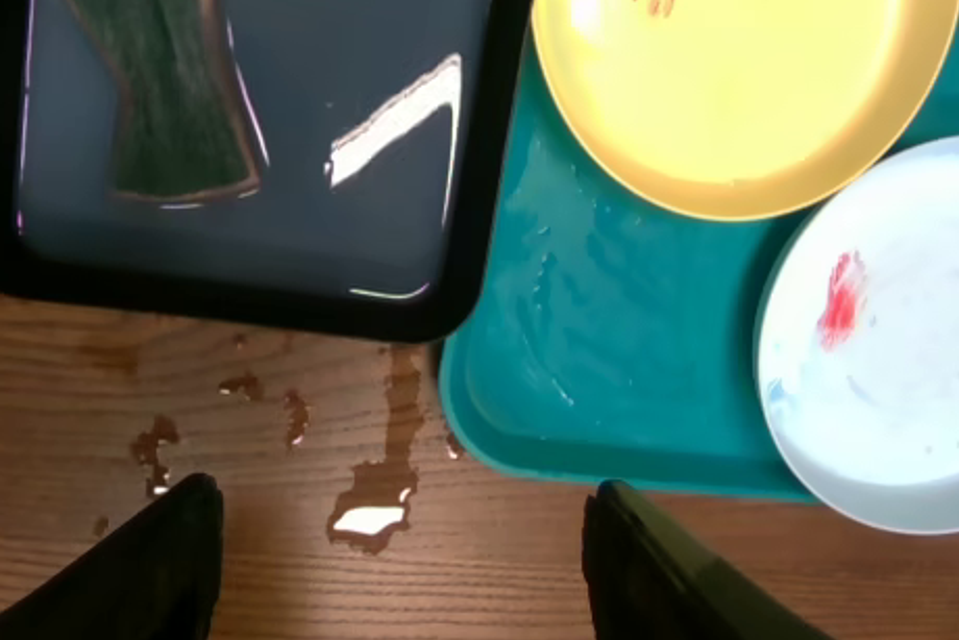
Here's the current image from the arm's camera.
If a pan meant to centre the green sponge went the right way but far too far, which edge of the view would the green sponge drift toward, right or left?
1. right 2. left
1
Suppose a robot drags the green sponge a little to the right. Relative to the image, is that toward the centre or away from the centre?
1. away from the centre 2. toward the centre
2
